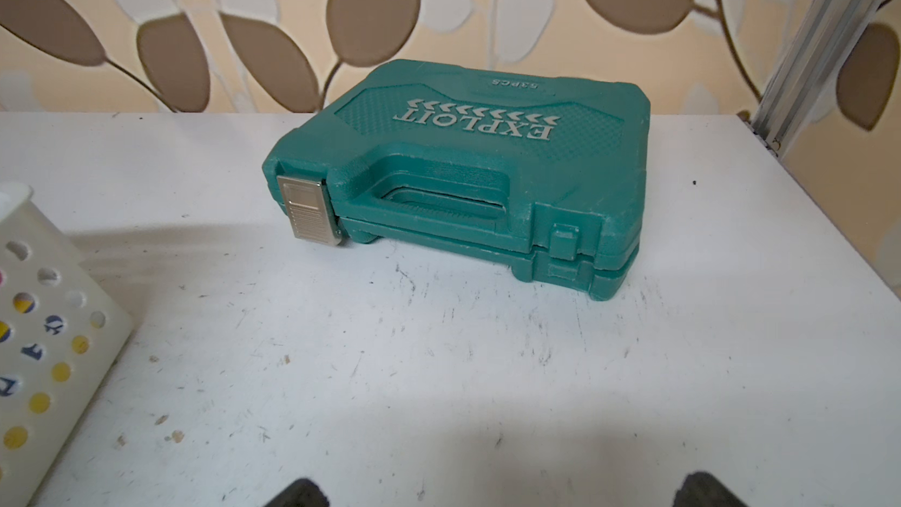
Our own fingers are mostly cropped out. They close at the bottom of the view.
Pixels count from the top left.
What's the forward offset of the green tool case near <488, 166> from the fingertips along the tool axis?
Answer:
Around 17.2 cm forward.
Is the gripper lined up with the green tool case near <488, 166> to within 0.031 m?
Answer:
nope
